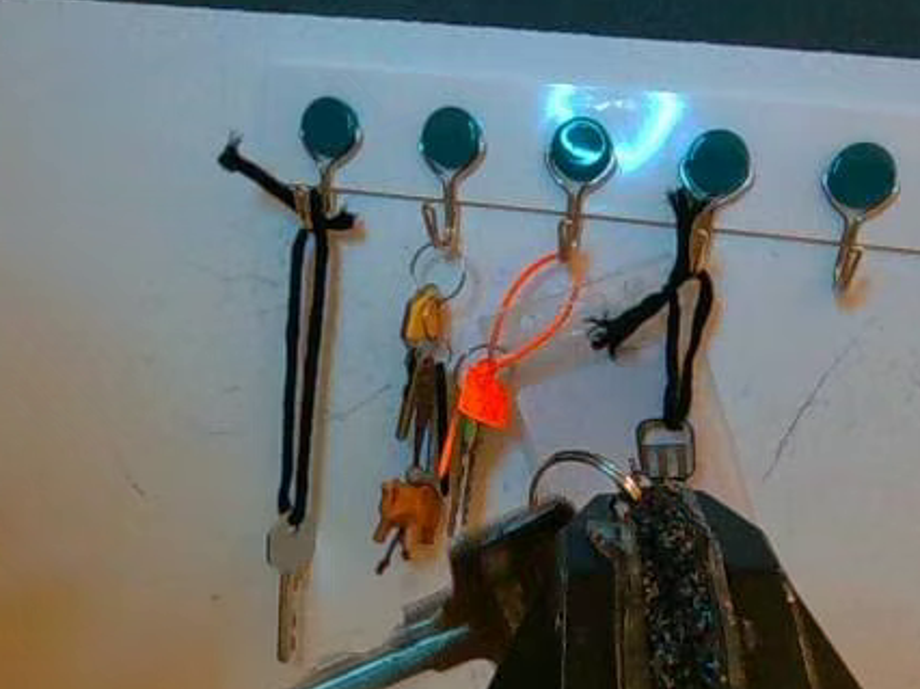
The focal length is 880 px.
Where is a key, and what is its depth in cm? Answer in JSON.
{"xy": [288, 543], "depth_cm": 29.5}
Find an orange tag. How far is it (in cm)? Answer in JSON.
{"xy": [484, 398], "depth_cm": 24.6}
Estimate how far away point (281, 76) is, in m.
0.280
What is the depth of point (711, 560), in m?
0.088
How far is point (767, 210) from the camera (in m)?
0.252
